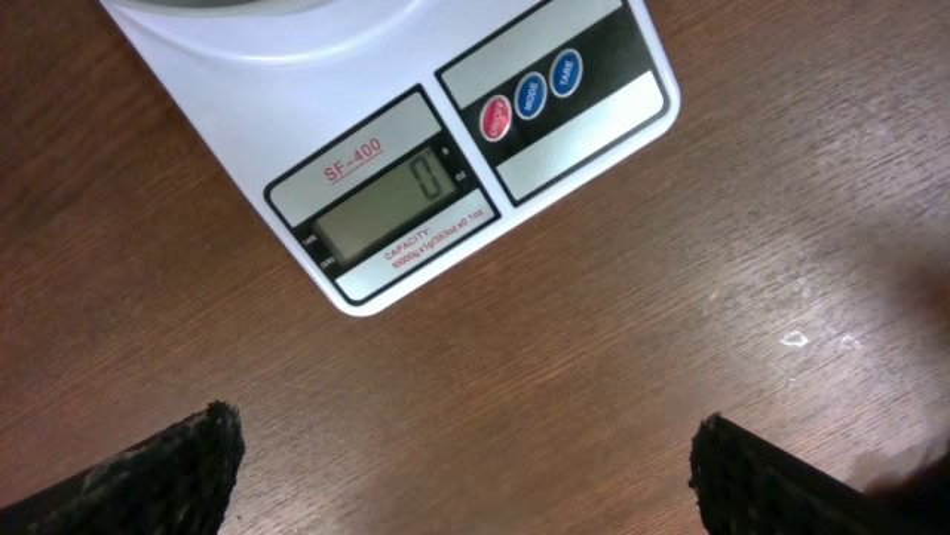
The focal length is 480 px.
Laterally, the red button at (496, 110) lies away from the gripper tips by 0.8 centimeters to the right.
The side offset from the fingertips to the white scale at (404, 119) works out to 2.4 centimeters to the left.
The axial distance from the jaws to the red button at (496, 110) is 10.7 centimeters.
The camera is separated from the white scale at (404, 119) by 16.8 centimeters.
